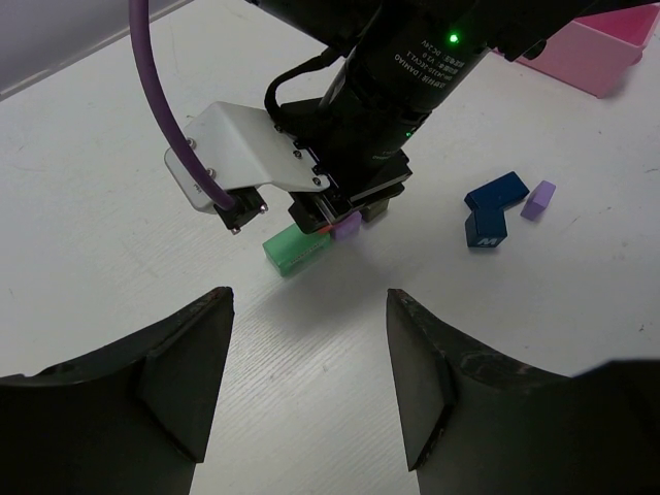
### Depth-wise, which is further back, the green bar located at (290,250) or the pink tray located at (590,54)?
pink tray

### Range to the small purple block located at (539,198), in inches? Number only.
15.6

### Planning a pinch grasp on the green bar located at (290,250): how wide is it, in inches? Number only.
2.0

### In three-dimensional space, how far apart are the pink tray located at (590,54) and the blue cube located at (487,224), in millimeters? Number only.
245

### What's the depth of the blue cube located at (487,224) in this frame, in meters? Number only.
0.389

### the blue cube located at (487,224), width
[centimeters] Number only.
3.7

